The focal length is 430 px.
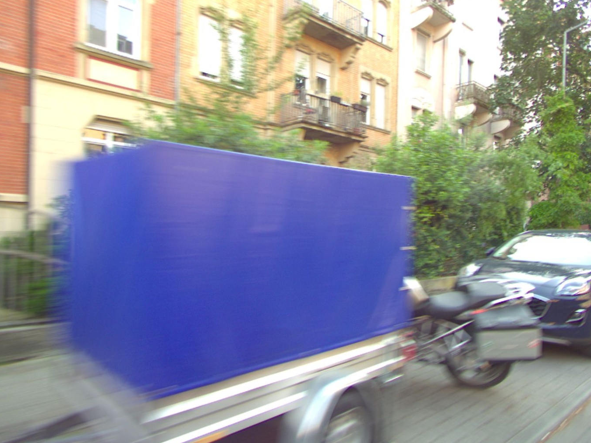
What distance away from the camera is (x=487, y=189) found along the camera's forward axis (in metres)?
11.5

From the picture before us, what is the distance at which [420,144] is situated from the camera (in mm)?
10337

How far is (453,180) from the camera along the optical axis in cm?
971

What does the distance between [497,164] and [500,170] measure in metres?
0.20

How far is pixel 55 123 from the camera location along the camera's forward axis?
9738mm

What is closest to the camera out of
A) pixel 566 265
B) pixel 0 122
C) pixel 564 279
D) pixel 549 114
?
pixel 564 279

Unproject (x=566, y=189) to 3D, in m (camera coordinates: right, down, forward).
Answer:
(9.01, -1.03, 15.23)

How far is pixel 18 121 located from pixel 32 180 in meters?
1.27

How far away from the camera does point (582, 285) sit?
538 cm

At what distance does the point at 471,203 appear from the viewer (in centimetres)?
1176

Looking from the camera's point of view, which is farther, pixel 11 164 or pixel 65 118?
pixel 65 118

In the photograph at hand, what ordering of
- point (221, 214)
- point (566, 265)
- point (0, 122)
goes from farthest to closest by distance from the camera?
point (0, 122) → point (566, 265) → point (221, 214)

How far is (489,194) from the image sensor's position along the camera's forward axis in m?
12.0

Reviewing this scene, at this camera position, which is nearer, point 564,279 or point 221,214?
point 221,214

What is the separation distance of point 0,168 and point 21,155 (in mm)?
512

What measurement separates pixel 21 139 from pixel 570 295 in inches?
413

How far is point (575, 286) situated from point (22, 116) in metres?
10.7

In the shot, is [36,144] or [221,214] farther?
[36,144]

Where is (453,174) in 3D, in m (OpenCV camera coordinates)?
(3.39, -0.96, 9.68)

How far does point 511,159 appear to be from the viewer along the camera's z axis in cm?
1226

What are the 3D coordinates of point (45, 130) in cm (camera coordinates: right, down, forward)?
(-571, -201, 959)

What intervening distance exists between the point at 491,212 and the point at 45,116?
1162 cm

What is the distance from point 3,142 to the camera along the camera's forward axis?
358 inches
